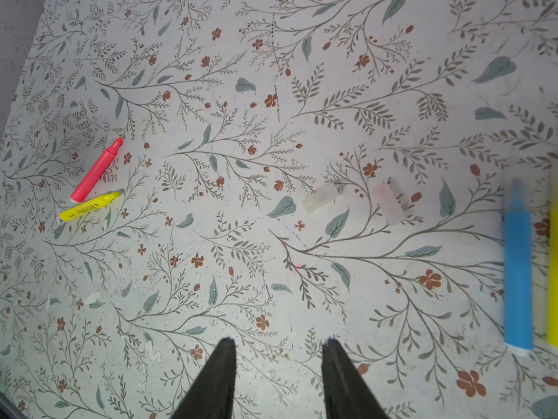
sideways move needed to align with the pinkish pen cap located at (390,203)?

103 millimetres right.

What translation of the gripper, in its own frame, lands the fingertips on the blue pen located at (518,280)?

It's 180 millimetres right, 37 millimetres down and 78 millimetres forward in the gripper's frame.

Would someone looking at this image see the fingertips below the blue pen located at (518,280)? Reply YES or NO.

YES.

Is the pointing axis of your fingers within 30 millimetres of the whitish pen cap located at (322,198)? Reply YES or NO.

NO

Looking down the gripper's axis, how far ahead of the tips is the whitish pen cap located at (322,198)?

164 millimetres or so.

